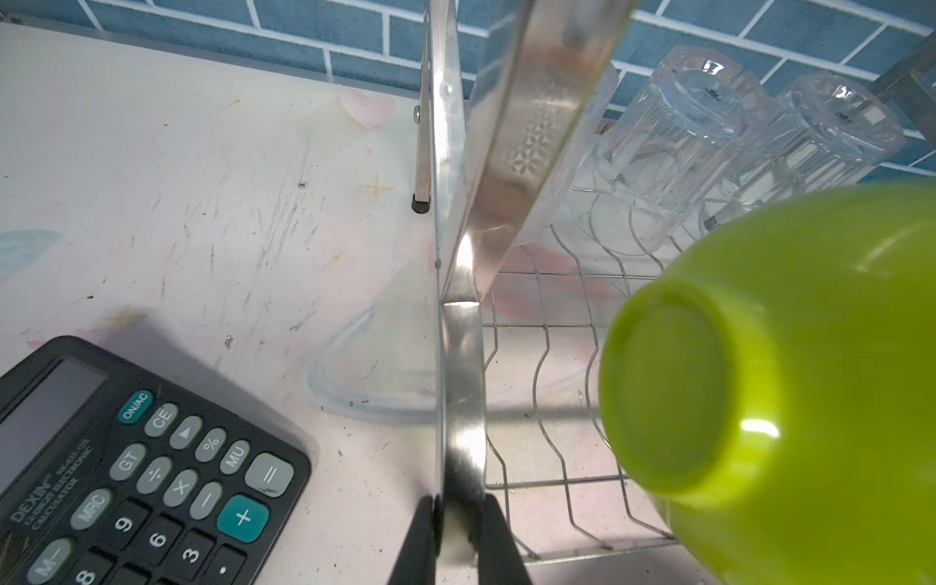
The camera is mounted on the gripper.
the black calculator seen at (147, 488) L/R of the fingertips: left
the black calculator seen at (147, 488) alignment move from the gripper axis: 15.5 cm to the left and 5.8 cm down
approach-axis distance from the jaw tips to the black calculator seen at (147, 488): 5.4 cm
